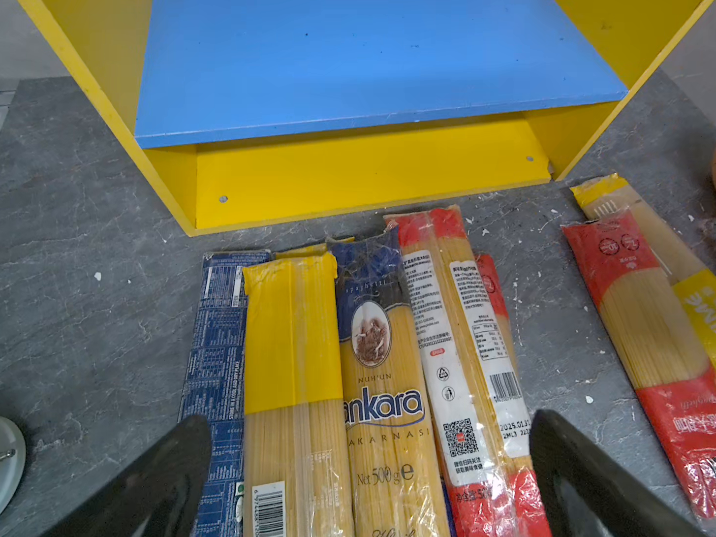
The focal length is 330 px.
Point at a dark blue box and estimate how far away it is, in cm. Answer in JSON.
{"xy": [214, 349], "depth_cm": 29.5}
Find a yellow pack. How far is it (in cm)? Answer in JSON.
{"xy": [292, 334], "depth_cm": 28.9}
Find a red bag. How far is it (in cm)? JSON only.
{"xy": [652, 334], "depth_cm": 35.1}
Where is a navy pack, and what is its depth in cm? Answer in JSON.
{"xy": [383, 375], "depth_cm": 28.1}
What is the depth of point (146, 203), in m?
0.404
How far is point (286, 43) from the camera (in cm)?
34.2
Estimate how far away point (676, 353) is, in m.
0.341
